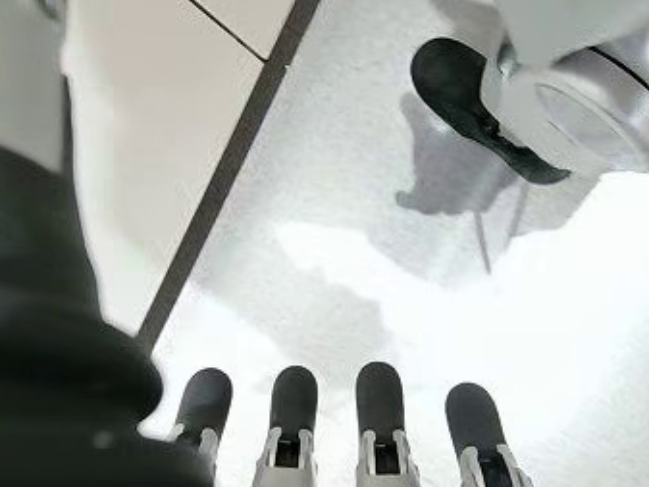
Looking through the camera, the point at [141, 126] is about 0.473 m away.
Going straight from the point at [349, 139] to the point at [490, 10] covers 0.181 m.
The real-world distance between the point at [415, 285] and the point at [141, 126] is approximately 0.299 m.
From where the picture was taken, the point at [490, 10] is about 0.601 m away.
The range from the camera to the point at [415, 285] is 0.601 m.
